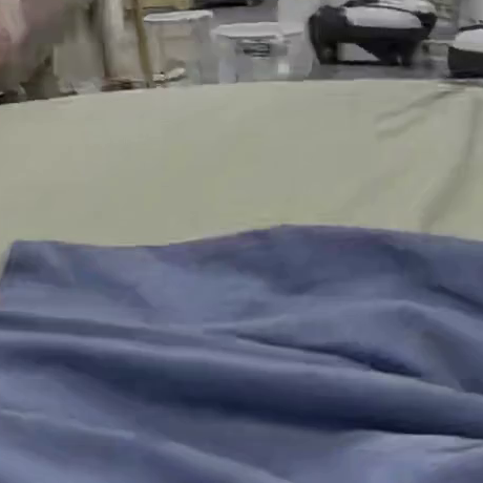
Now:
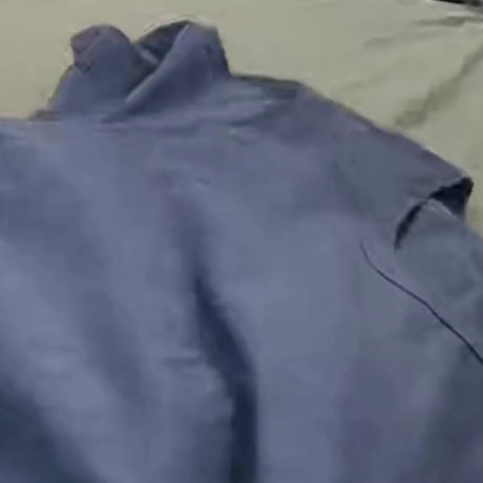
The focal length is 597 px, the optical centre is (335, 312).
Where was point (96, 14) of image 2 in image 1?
[99, 144]
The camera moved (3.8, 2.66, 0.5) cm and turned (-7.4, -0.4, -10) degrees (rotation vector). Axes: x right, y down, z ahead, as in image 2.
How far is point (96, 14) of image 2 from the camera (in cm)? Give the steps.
In image 1: (99, 144)
Lens distortion: too large to triangulate
Depth ≈ 59.3 cm
